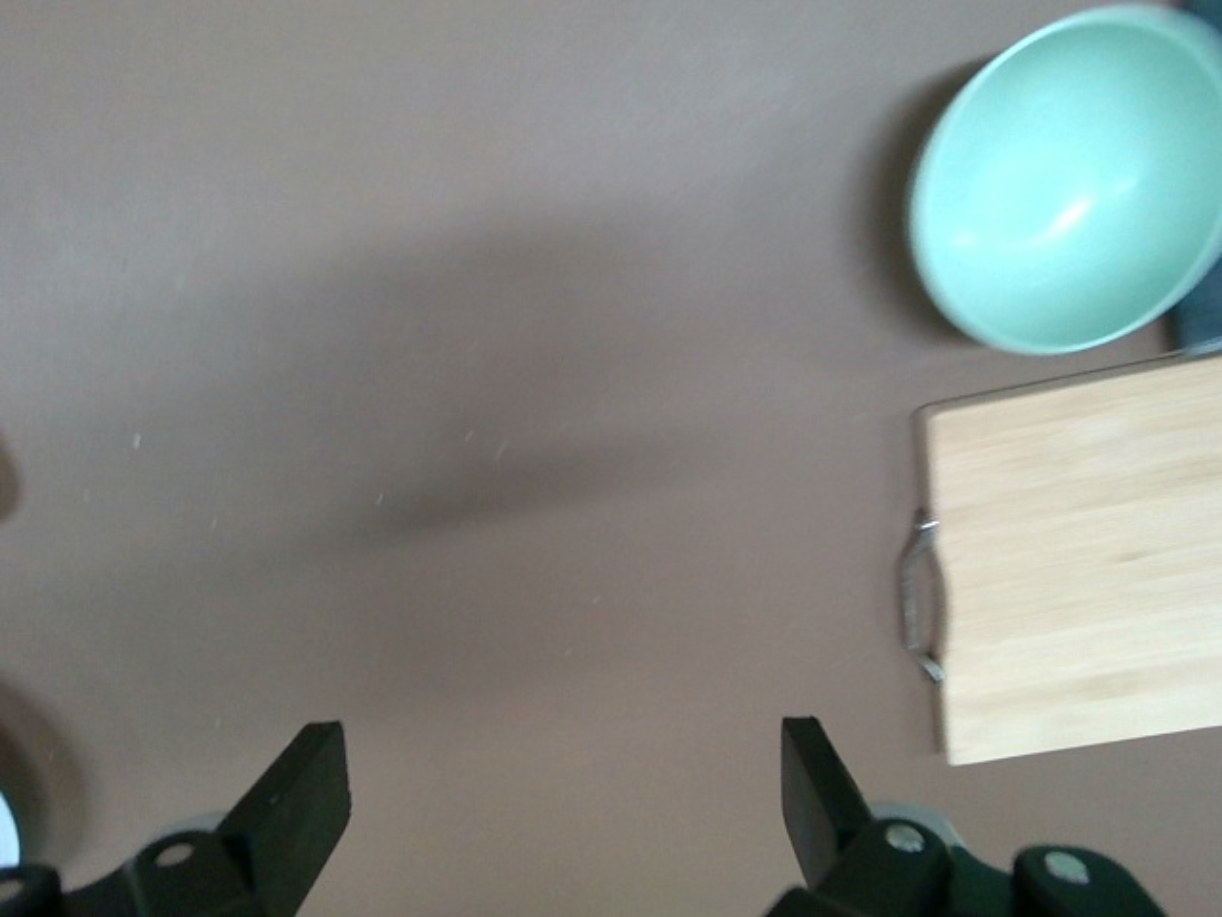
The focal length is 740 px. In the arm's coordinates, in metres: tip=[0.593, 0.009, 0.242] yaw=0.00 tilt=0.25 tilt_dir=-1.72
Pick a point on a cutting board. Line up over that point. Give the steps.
Cutting board: at (1075, 495)
Spot straight below the gripper: (606, 411)
Gap right in the picture ≈ 0.254 m
Gap up in the picture ≈ -0.045 m
Picture right, in the arm's axes = (cos(yaw), sin(yaw)) = (cos(0.00), sin(0.00)) = (1.000, 0.000)
Picture up, in the arm's axes = (-sin(yaw), cos(yaw)) = (0.000, 1.000)
Move = gap right × picture right + gap up × picture up = 0.254 × (1.000, 0.000) + (-0.045) × (0.000, 1.000) = (0.254, -0.045) m
Goal = tip + move = (0.593, 0.009) + (0.254, -0.045) = (0.847, -0.036) m
Distance to move = √(0.254² + (-0.045)²) = 0.258 m
Already lined up (within 0.02 m)? 0.258 ≥ 0.02, so no
